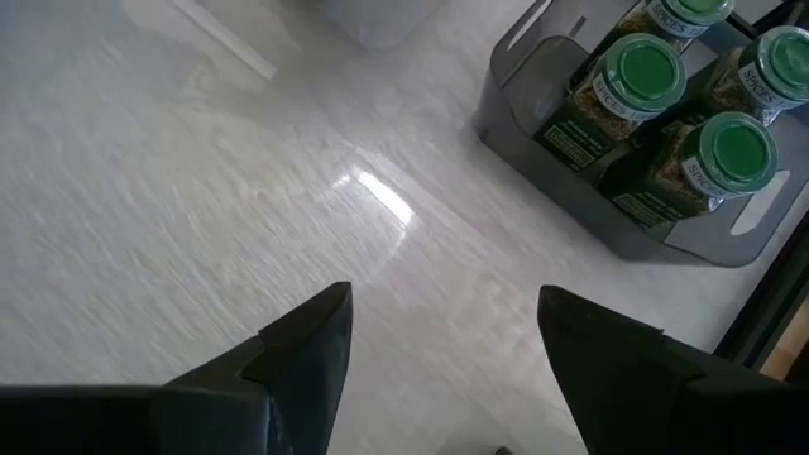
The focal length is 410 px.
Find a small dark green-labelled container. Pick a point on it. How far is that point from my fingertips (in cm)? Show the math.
Where the fingertips would meet: at (448, 299), depth ≈ 10.9 cm
Small dark green-labelled container: at (714, 164), depth ≈ 20.6 cm
Ahead = object depth − fingertip depth = 20.6 − 10.9 = 9.7 cm
Right of the fingertips ≈ 14.6 cm
Down from the fingertips ≈ -5.2 cm
Straight-line distance = √(ahead² + right² + down²) = √(9.7² + 14.6² + (-5.2)²) = 18.3 cm
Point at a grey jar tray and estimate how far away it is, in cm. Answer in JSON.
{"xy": [537, 58], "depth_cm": 33.5}
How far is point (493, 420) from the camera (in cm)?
28.4
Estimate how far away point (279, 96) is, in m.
0.315
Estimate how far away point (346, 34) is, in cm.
33.0
